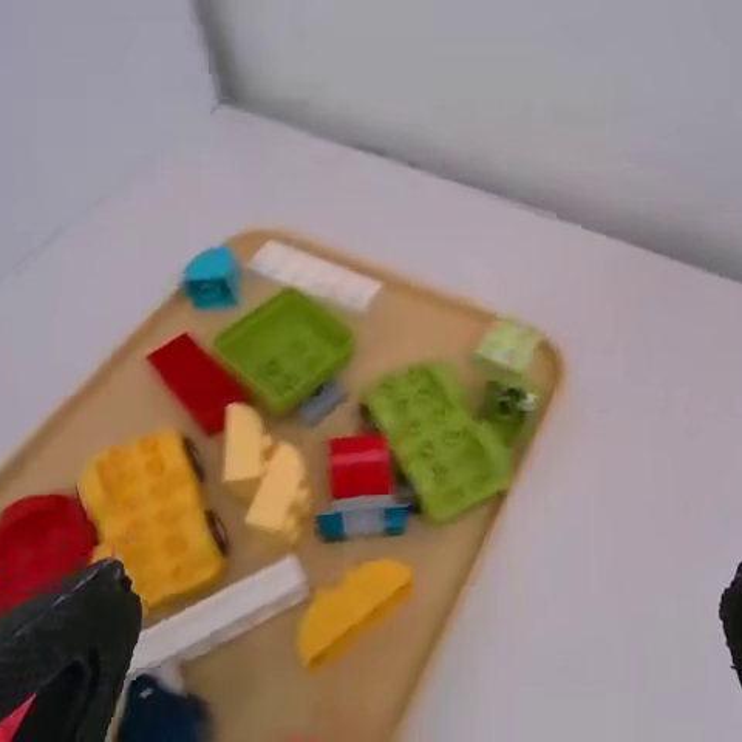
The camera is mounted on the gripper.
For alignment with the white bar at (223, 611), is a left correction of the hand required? Yep.
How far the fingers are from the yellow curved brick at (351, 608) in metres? 0.205 m.
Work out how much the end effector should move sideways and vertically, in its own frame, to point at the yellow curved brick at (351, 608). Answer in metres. Left 0.033 m, down 0.150 m.
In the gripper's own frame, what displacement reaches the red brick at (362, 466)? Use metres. Left 0.033 m, down 0.116 m, forward 0.204 m.
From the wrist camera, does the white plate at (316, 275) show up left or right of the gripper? Left.
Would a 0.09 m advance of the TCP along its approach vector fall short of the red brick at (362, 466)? Yep.
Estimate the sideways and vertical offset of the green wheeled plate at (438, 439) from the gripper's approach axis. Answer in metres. Right 0.009 m, down 0.109 m.
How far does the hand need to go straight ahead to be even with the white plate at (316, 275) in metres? 0.351 m.
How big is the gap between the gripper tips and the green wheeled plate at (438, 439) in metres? 0.245 m.
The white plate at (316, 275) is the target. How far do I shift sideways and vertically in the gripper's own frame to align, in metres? Left 0.076 m, down 0.053 m.
